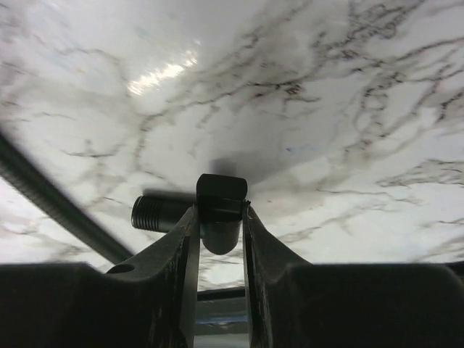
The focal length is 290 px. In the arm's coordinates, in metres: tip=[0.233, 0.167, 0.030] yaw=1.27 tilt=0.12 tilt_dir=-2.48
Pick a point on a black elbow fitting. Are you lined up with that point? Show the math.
Black elbow fitting: at (221, 192)
Going straight down, the gripper lands at: (222, 213)
Offset right in the picture ≈ 0.000 m
Offset up in the picture ≈ 0.018 m
Picture right, in the arm's axes = (cos(yaw), sin(yaw)) = (cos(1.27), sin(1.27)) = (0.296, 0.955)
Picture up, in the arm's axes = (-sin(yaw), cos(yaw)) = (-0.955, 0.296)
Move = offset right * picture right + offset up * picture up = 0.000 * (0.296, 0.955) + 0.018 * (-0.955, 0.296) = (-0.017, 0.005) m
Target = tip + move = (0.233, 0.167) + (-0.017, 0.005) = (0.216, 0.172) m
Length of the move = sqrt((-0.017)^2 + 0.005^2) = 0.018 m
Lined up (within 0.02 m)? 0.018 < 0.02, so yes
